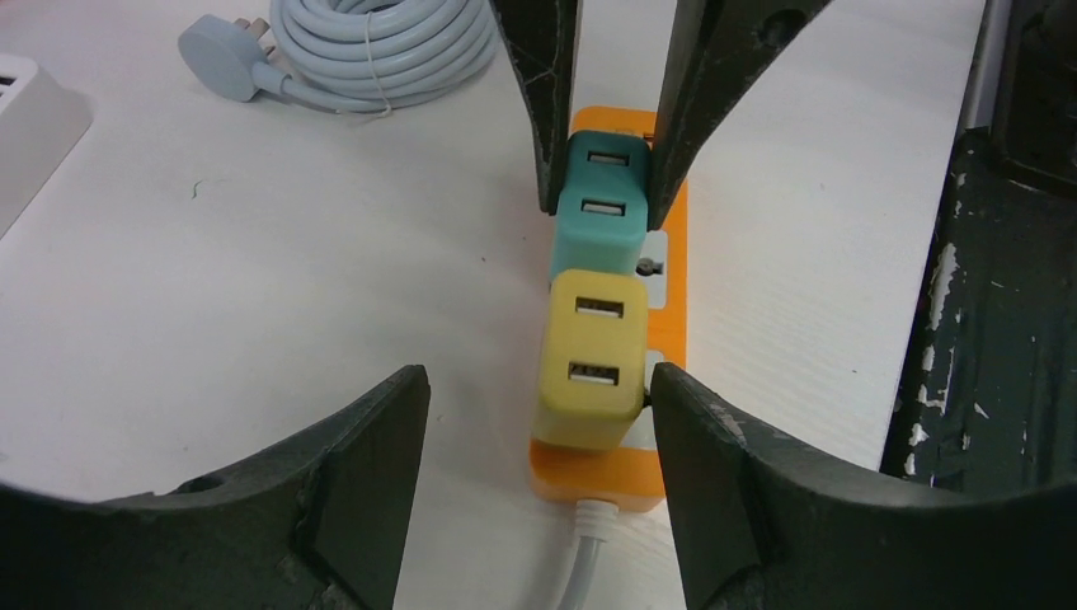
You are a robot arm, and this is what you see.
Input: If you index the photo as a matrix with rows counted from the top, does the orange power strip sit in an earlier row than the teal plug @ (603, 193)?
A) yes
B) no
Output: B) no
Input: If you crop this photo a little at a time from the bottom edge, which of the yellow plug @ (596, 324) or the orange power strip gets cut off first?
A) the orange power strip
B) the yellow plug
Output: A) the orange power strip
